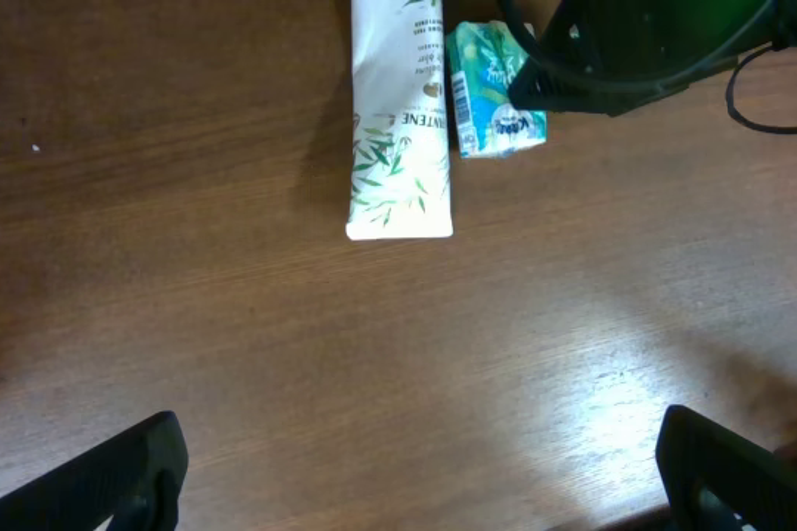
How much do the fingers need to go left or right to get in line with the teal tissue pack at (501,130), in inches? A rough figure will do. 2 inches to the right
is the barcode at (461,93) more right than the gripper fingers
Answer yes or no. Yes
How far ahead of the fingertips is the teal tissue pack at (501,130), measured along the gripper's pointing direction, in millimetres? 222 millimetres
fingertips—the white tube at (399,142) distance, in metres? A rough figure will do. 0.20 metres
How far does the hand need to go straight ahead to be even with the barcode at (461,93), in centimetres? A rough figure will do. 23 centimetres
